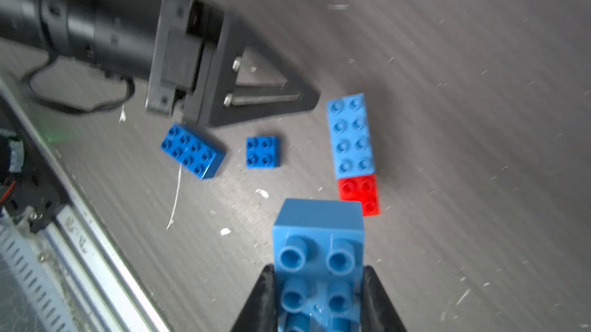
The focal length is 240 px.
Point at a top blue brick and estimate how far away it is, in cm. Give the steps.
Location: (350, 136)
Edges: (344, 97), (355, 176)
Size in pixels = √((355 − 344)² + (176 − 97)²) = 80 px
Actual size ≈ 6.2 cm
Depth = focal length × actual size ÷ size in pixels = 240 × 6.2 ÷ 80 = 18.6 cm
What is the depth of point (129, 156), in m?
0.30
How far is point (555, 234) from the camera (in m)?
0.23
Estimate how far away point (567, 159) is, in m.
0.23
